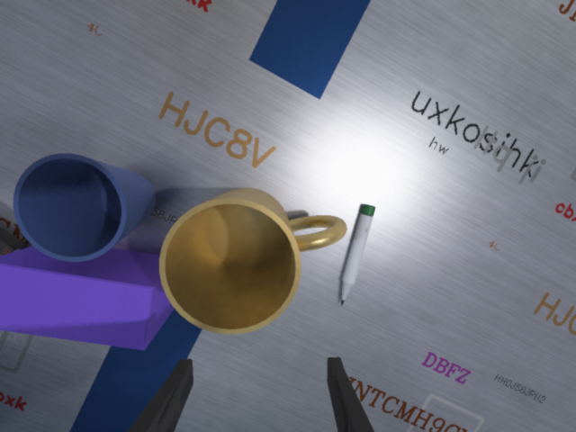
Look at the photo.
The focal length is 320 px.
- Depth of the cup seen at [79, 205] from the viewer?
(a) 0.238 metres
(b) 0.128 metres
- a
- What's the distance from my viewpoint to the mug seen at [238, 260]?
(a) 0.477 metres
(b) 0.276 metres
(c) 0.825 metres
(d) 0.159 metres
- b
- If I drew a straight line from the block seen at [84, 297] to the mug seen at [238, 260], how long would it be?
(a) 0.115 metres
(b) 0.053 metres
- a
- Which is closest to the camera between the marker seen at [357, 248] and the block seen at [84, 297]?
(a) the marker
(b) the block
- b
- Which is closer: pixel [375, 99], pixel [493, 375]?
(a) pixel [375, 99]
(b) pixel [493, 375]
- a
- depth of pixel [174, 13]
(a) 0.148 metres
(b) 0.088 metres
(c) 0.249 metres
(d) 0.052 metres
- c
- What distance is pixel [143, 351] from the camera at?
(a) 0.287 metres
(b) 0.403 metres
- a
- Now find how far the cup seen at [79, 205] is from the marker seen at [357, 248].
(a) 0.026 metres
(b) 0.224 metres
(c) 0.109 metres
(d) 0.053 metres
- b
